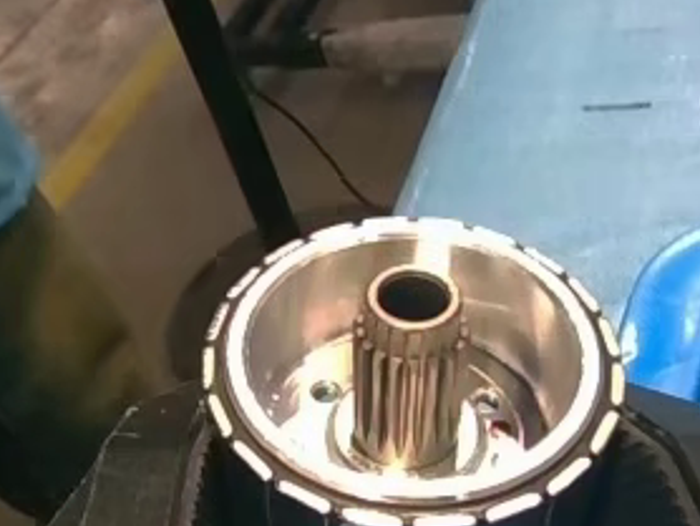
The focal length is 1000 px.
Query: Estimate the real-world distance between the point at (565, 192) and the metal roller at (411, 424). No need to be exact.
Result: 23 centimeters
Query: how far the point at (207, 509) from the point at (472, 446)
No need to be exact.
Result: 3 centimeters
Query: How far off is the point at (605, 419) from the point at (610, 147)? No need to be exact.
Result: 24 centimeters
